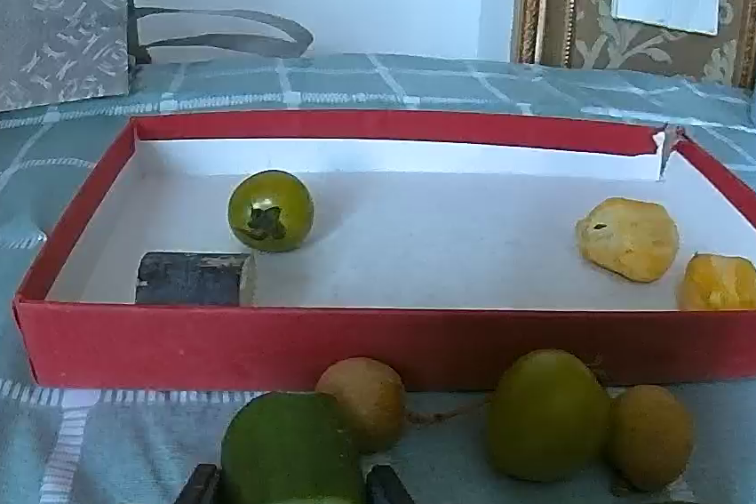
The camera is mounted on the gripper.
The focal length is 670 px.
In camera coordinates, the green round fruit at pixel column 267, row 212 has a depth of 10.1 inches.
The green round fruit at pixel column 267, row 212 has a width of 1.4 inches.
